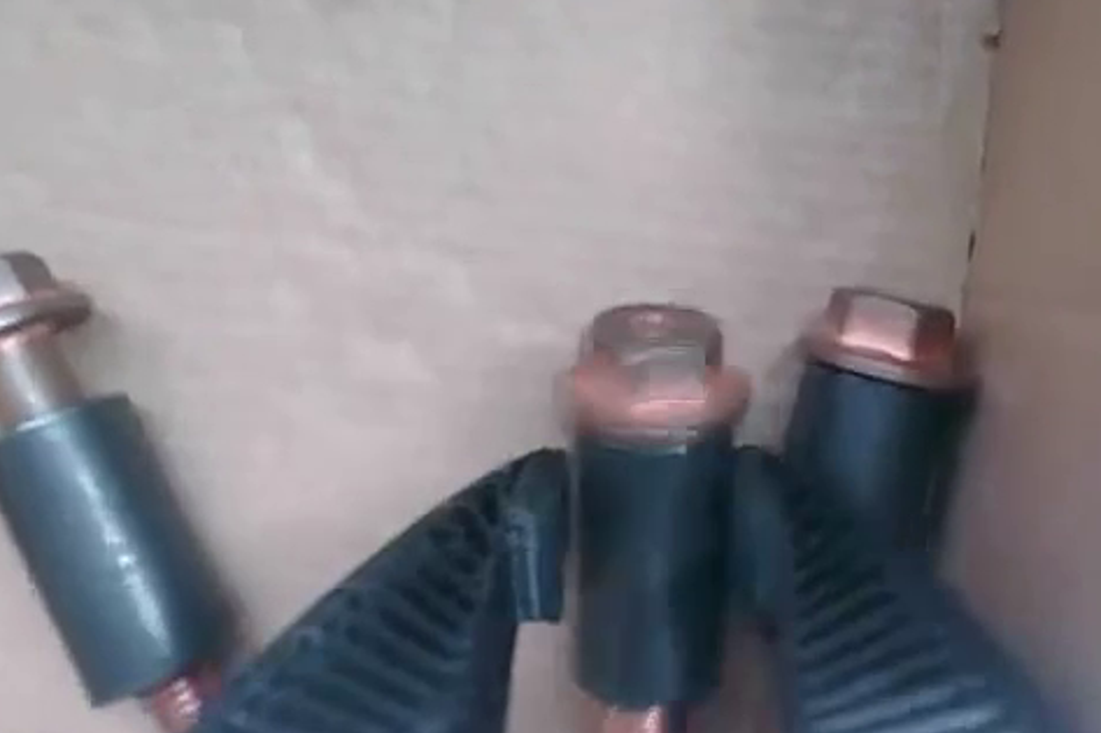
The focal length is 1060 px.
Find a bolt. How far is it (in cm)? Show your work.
Location: (19, 308)
Edges: (25, 252), (25, 422)
Apparent span = 422 - 252 = 170 px
Real span ~ 2.4 cm
Distance = focal length * real span / apparent span = 1060 * 2.4 / 170 = 15.0 cm
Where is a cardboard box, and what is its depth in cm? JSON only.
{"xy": [387, 57], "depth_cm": 15.2}
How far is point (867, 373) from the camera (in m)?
0.136
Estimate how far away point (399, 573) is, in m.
0.100
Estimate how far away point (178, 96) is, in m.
0.153
